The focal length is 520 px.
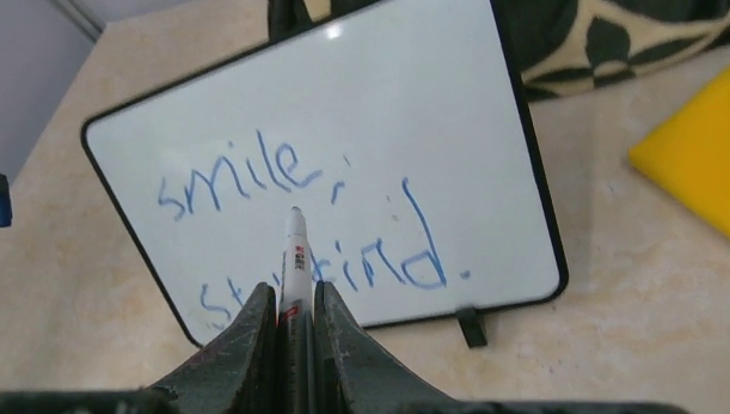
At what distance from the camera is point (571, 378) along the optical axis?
1.111 ft

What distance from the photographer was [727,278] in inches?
13.29

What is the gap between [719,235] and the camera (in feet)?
1.15

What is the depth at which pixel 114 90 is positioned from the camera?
750mm

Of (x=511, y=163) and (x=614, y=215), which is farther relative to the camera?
(x=614, y=215)

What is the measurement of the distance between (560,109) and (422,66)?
200mm

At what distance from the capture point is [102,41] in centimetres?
85.0

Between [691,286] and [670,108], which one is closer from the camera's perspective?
[691,286]

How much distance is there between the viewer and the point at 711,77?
0.41 meters

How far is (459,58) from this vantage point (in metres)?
0.29

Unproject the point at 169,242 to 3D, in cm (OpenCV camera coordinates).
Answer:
(-15.0, 2.7, 38.2)

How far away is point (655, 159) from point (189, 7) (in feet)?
2.25

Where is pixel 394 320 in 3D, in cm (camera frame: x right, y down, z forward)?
(2.0, 8.0, 36.8)

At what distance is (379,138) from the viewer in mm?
314

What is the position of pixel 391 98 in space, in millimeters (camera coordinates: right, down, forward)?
(14, -62, 303)

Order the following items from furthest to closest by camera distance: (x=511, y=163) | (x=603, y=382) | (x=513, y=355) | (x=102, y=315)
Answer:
(x=102, y=315) → (x=513, y=355) → (x=603, y=382) → (x=511, y=163)

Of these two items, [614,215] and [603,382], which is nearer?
[603,382]

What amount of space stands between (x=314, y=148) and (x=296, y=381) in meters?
0.23

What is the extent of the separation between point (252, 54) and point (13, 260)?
1.750ft

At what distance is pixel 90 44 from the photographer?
90.9 cm

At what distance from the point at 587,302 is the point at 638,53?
0.19 m

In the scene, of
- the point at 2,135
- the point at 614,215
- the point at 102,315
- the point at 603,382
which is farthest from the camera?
the point at 2,135

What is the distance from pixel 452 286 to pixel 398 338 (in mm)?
73
